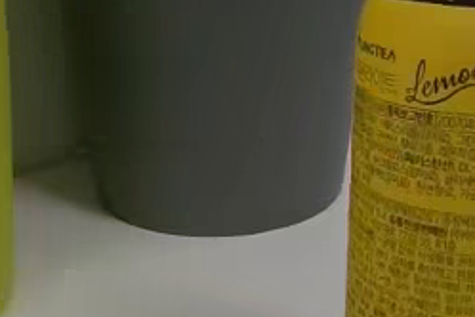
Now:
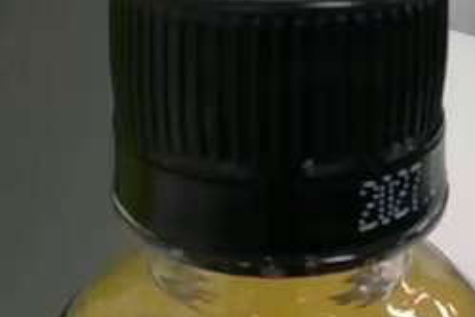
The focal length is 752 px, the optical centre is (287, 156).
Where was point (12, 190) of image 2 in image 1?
[236, 74]
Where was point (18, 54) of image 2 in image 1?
out of view
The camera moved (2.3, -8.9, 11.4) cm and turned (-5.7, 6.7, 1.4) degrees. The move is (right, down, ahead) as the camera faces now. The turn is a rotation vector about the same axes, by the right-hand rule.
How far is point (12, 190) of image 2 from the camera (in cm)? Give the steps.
In image 1: (236, 74)
Lens distortion: small
Without the rotation = (236, 74) rotated by (5.7, -6.7, -1.4) degrees = (142, -2)
Shift in y = -2 - 190 = -192 px
Pixels from centre = -2 - 156 = -158 px
Depth = (focal length * move down - pixels from centre * move ahead) / shift = (752 * (-8.9) - (-158) * 11.4) / (-192) = (-6692.8 - (-1801.2)) / (-192) = -4891.6 / (-192) = 25.5 cm
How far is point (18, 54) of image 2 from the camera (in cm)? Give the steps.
In image 1: out of view, so can't triangulate
Depth: about 23.3 cm
